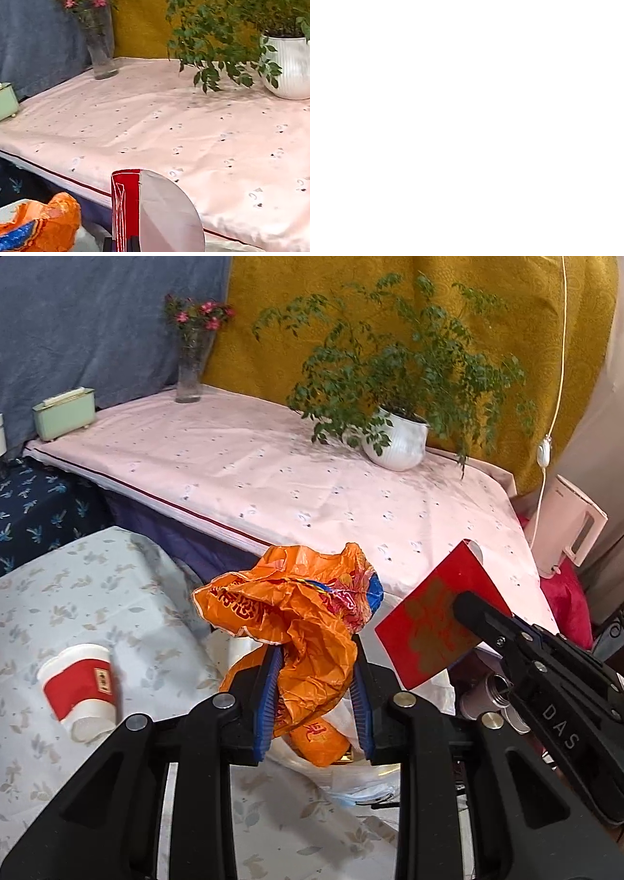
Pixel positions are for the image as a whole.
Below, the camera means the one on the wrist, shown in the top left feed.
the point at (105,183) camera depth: 44.2 cm
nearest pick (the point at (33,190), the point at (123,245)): the point at (123,245)
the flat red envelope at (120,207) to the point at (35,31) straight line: 116.0 cm
